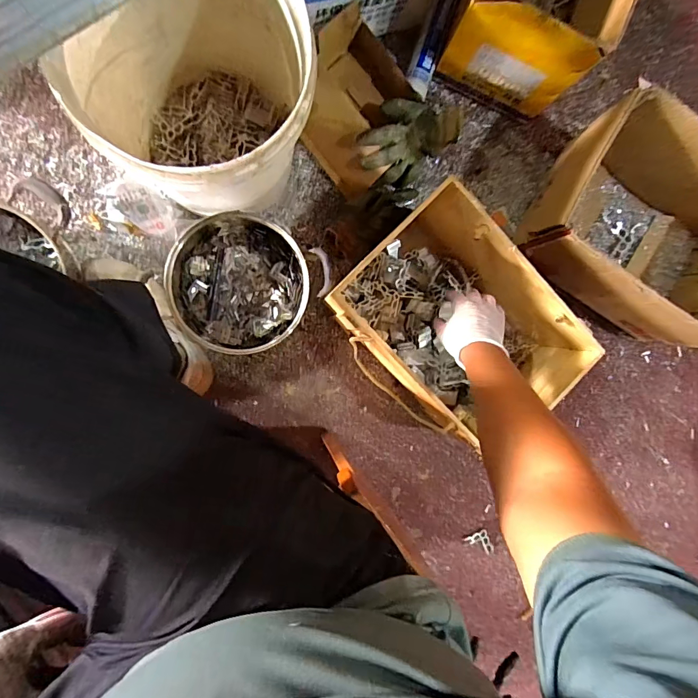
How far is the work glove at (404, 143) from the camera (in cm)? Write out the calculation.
Edges: (357, 141), (457, 140)
Actual span ≈ 17.6 cm
Apparent span = √((457 - 357)² + (141 - 140)²) = 100 px
Focal length ≈ 420 px
Distance from the camera = focal length · actual span / apparent span = 420 · 17.6 / 100 = 73.9 cm
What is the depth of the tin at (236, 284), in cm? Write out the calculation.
Edges: (163, 284), (310, 284)
Actual span ≈ 25.9 cm
Apparent span = 310 - 163 = 147 px
Distance from the camera = focal length · actual span / apparent span = 420 · 25.9 / 147 = 74.0 cm
